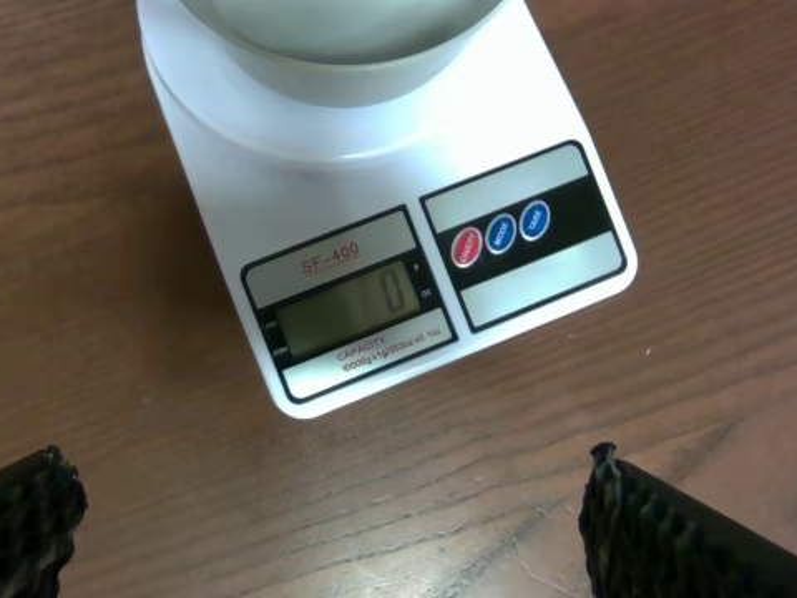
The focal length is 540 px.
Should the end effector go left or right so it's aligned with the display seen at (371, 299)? Right.
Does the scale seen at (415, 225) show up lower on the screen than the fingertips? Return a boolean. False.
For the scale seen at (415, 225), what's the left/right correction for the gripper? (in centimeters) Right: 3.1 cm.
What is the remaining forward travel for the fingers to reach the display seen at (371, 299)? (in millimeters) 111 mm.
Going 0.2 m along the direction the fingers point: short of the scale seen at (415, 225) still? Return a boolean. False
